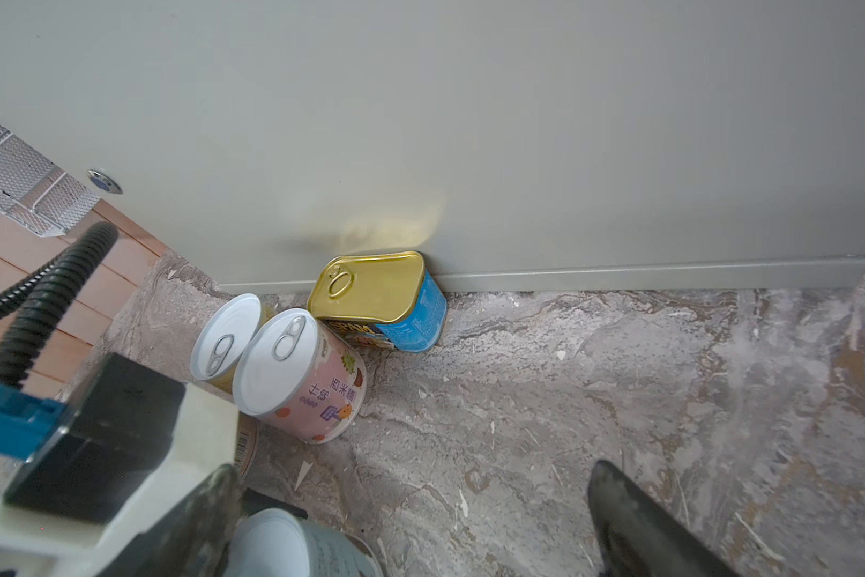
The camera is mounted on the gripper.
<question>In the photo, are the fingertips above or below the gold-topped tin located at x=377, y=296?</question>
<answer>The fingertips appear below the gold-topped tin located at x=377, y=296 in the photo.</answer>
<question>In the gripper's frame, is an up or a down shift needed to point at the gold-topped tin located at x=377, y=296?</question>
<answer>Move the gripper down.</answer>
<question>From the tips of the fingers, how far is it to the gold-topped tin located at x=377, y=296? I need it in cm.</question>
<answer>approx 16.7 centimetres</answer>
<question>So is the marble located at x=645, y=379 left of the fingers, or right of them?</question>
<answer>Right.</answer>
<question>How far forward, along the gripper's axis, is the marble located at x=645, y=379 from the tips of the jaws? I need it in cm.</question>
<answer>About 8.5 centimetres, forward only.</answer>
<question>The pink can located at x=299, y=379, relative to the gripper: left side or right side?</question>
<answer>I'm going with left.</answer>
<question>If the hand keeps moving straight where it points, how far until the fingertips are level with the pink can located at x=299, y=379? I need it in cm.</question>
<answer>11.5 centimetres more.</answer>
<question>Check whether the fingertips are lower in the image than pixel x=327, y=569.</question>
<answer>No.</answer>
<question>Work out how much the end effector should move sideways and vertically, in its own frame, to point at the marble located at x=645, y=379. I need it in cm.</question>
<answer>It's 12.7 centimetres right and 4.4 centimetres down in the gripper's frame.</answer>
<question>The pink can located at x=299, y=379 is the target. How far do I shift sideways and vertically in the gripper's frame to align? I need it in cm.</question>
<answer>You'd move 6.8 centimetres left and 6.8 centimetres down.</answer>
